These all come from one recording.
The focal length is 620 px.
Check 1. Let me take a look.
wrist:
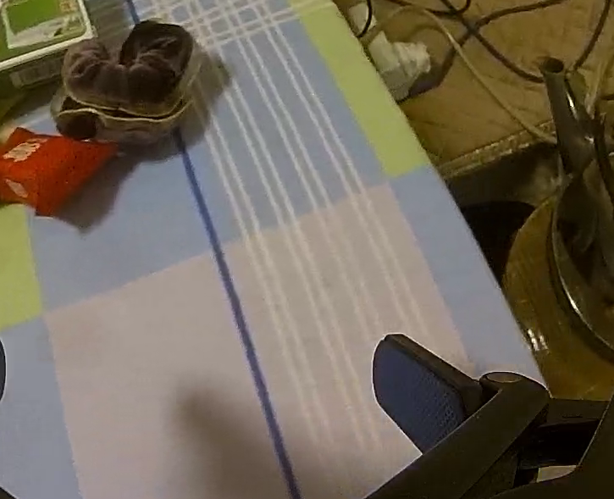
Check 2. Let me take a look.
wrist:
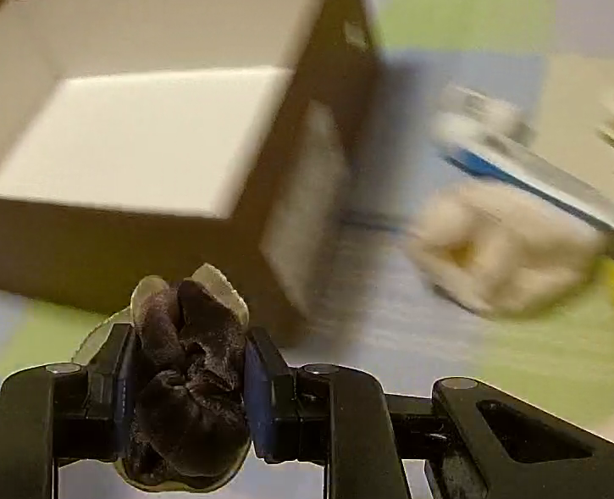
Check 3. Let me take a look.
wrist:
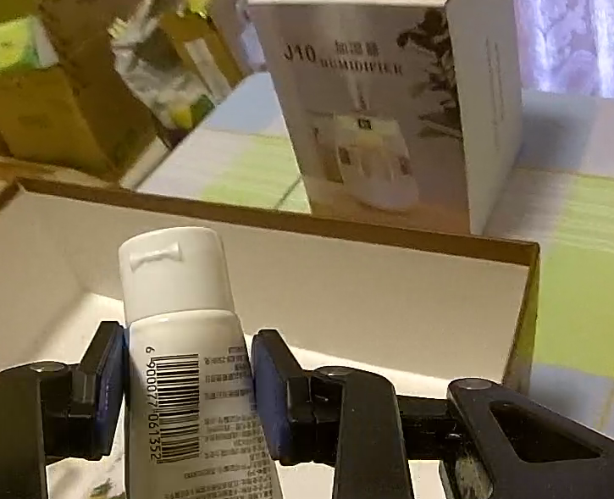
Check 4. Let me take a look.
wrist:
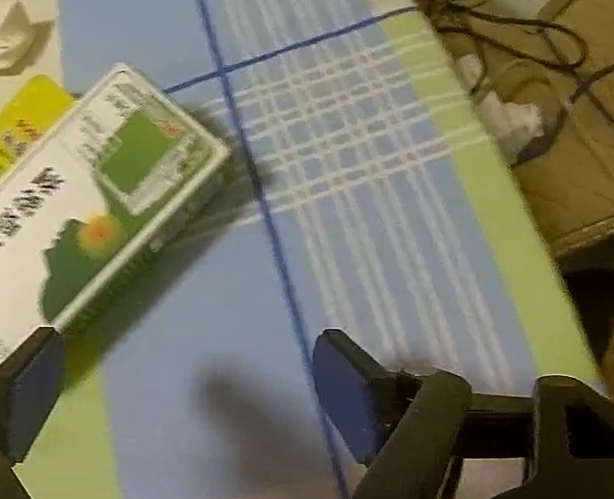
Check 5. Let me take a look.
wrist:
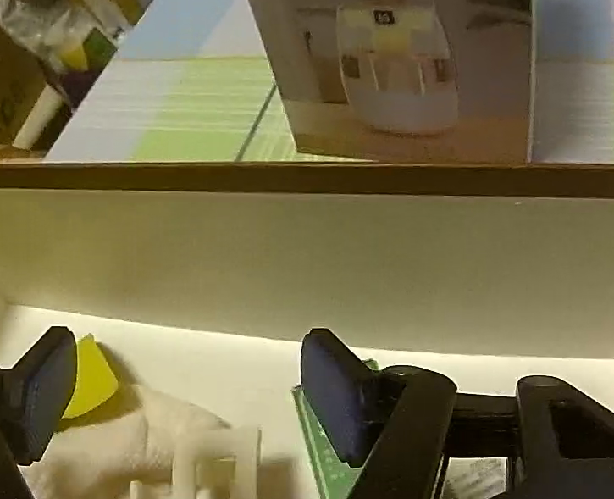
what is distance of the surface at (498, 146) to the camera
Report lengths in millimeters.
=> 300
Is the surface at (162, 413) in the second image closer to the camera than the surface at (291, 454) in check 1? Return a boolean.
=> true
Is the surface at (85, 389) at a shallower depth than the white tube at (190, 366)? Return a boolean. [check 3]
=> true
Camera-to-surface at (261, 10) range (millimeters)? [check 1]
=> 288
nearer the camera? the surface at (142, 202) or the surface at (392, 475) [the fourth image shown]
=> surface at (392, 475)
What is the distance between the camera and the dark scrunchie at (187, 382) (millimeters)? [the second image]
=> 121
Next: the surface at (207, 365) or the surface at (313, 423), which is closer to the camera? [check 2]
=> surface at (313, 423)
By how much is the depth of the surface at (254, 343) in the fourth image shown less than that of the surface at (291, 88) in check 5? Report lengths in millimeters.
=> 97
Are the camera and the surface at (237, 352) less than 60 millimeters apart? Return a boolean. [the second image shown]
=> false
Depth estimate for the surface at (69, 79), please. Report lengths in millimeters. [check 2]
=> 570
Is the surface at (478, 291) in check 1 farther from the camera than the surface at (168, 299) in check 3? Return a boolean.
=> true
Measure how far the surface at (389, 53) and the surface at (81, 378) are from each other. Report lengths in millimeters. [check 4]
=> 178
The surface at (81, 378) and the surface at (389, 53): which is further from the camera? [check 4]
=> surface at (389, 53)
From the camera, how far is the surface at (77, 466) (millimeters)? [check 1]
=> 210
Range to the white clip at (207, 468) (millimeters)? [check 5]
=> 229
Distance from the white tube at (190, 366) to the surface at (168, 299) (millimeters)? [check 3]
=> 14
